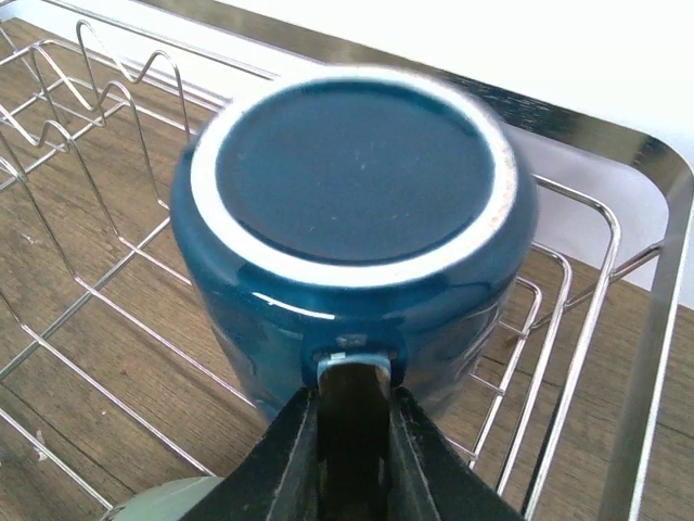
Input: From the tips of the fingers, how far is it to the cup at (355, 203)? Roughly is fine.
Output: 5 centimeters
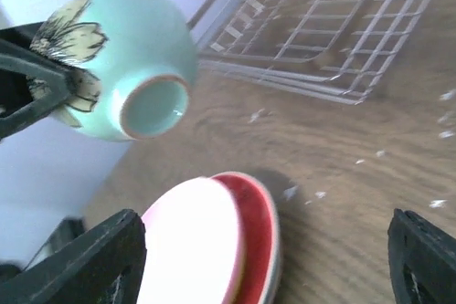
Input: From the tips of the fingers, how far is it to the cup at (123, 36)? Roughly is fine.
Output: 17 centimeters
